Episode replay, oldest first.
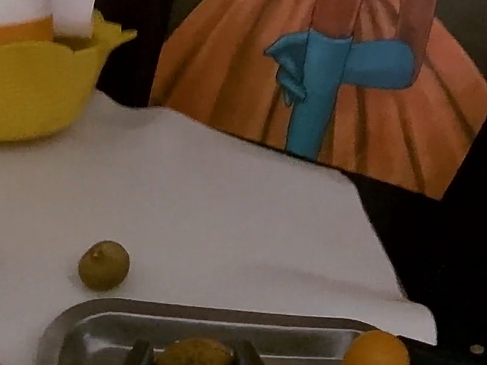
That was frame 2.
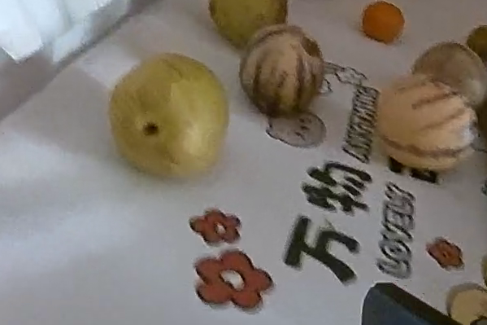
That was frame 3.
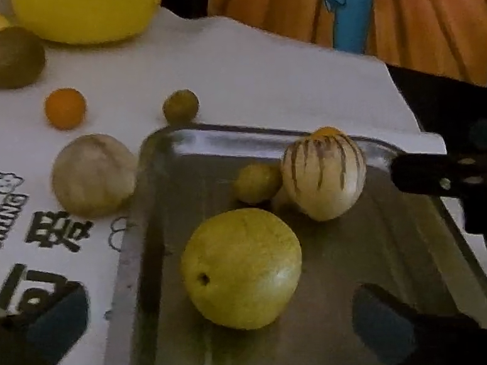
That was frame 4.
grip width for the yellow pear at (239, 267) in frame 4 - 5.2 cm.
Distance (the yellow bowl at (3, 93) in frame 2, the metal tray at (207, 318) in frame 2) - 21.7 cm.
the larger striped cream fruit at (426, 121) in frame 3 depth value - 27.8 cm.
